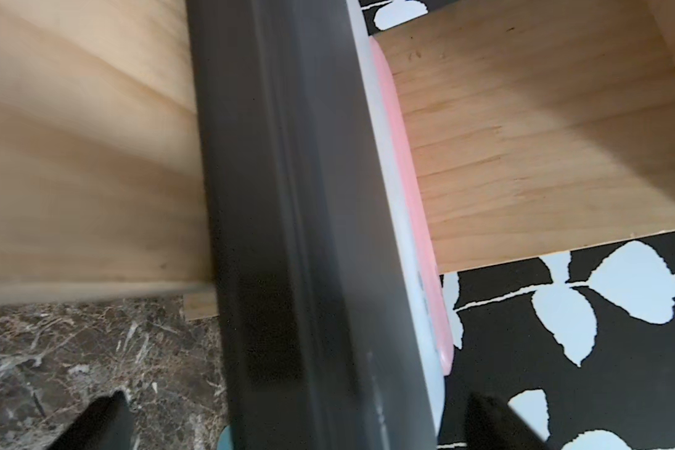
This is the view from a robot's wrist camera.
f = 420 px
- TCP to the black case located at column 275, row 140 along tool axis (inches): 0.3
- the black case located at column 275, row 140 in-plane gripper correction (inches; use signs: + is right and down): -0.2, -2.4
